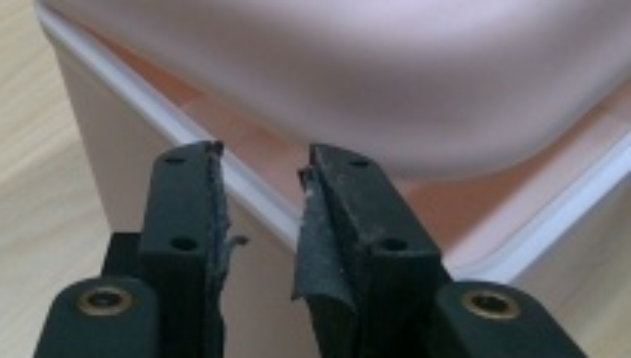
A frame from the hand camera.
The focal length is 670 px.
Estimate the depth separation of the surface at (96, 1) relative to the surface at (378, 328). I need it in cm. Tell me briefly.
Answer: by 8.8 centimetres
Estimate the depth separation of the surface at (264, 356) relative to the surface at (460, 136). I need it in cm. Tell me briefly.
Answer: by 6.5 centimetres
Estimate the depth separation of the surface at (62, 243) relative to the surface at (381, 62). I need it in cm. Tell me briefly.
Answer: by 15.8 centimetres
